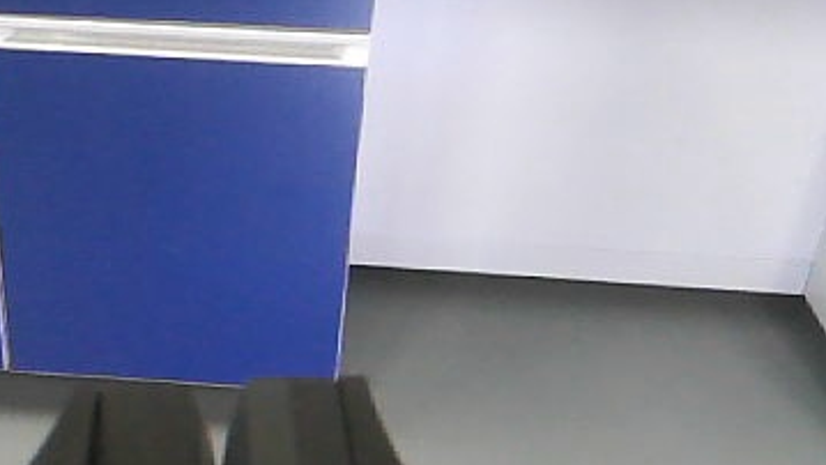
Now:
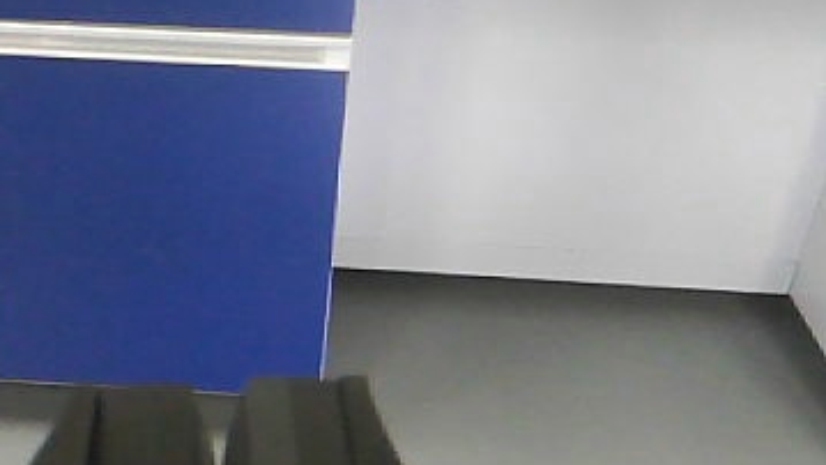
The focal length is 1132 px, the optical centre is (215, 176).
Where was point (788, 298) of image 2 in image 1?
[802, 298]
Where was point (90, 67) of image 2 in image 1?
[111, 63]
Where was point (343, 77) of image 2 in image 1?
[362, 74]
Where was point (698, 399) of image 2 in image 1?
[712, 398]
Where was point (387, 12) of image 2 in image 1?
[405, 10]
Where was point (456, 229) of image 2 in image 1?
[472, 227]
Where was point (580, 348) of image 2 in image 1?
[595, 347]
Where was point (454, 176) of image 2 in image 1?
[470, 174]
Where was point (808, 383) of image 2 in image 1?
[823, 383]
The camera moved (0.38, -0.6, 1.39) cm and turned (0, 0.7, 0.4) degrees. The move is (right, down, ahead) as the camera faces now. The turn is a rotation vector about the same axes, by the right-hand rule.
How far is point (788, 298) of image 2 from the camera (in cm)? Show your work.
In image 1: (802, 298)
Lens distortion: small
Corrected for the turn = (802, 298) rotated by (0, -0.7, -0.4) degrees = (785, 293)
Disparity in y = 293 - 298 = -5 px, too small to triangulate
Depth by eye ~ 157.1 cm
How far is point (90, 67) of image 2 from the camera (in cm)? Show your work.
In image 1: (111, 63)
Lens distortion: small
Corrected for the turn = (111, 63) rotated by (0, -0.7, -0.4) degrees = (96, 64)
Disparity in x = 96 - 90 = 6 px, too small to triangulate
Depth by eye ~ 110.7 cm
